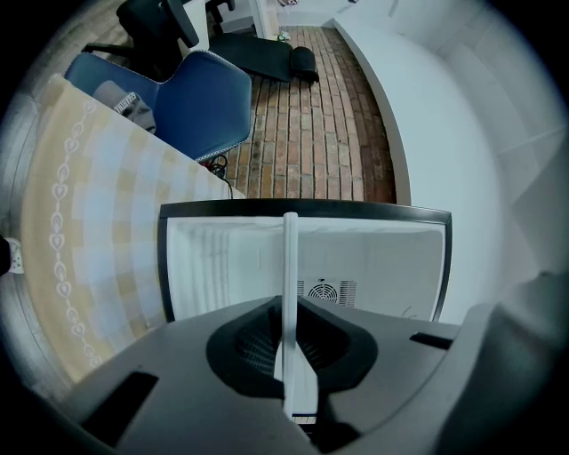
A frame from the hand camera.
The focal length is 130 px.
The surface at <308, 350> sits 7.9 centimetres from the camera.
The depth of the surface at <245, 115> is 35.9 centimetres.
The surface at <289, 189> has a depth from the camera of 58.3 centimetres.
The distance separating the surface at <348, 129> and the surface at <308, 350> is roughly 83.7 centimetres.
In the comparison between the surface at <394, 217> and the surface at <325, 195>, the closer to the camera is the surface at <394, 217>.
